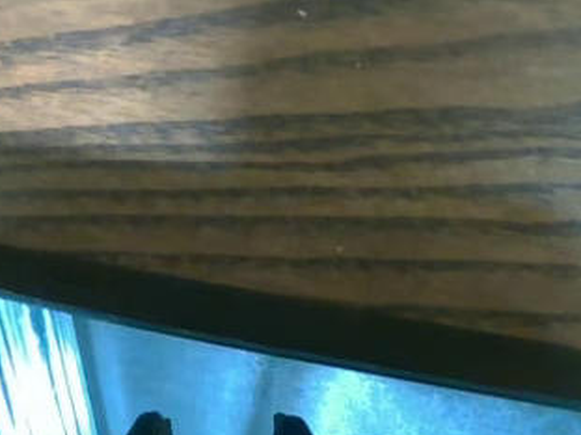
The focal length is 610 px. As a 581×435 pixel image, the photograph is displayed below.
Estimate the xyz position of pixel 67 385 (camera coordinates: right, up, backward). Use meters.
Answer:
(-0.060, -0.045, -0.156)

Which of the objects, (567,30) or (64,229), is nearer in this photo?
(567,30)

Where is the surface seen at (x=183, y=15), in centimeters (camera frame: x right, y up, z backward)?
(-2.4, 4.4, -13.6)

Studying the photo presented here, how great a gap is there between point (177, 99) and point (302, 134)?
1.18 inches

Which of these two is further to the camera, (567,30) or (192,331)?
(567,30)

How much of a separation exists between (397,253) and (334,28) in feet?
0.162

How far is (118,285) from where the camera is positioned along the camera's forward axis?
13.4 cm

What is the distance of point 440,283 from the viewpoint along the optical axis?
13.6cm

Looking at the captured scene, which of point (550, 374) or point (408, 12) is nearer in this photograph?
point (550, 374)

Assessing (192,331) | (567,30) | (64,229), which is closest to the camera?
(192,331)

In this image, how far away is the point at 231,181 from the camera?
0.140 meters

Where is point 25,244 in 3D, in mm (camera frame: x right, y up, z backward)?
(-69, -7, -153)

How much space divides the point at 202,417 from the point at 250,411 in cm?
1.3

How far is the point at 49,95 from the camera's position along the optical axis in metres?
0.145

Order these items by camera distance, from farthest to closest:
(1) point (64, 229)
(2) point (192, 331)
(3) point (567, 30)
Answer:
(1) point (64, 229)
(3) point (567, 30)
(2) point (192, 331)

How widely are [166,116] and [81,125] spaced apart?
2.2 cm

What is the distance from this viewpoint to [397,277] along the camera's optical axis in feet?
0.449

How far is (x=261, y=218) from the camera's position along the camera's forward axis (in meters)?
0.140

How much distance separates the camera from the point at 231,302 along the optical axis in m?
0.135

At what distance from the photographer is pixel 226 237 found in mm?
142

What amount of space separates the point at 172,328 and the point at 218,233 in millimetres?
43

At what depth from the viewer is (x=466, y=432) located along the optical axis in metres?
0.139
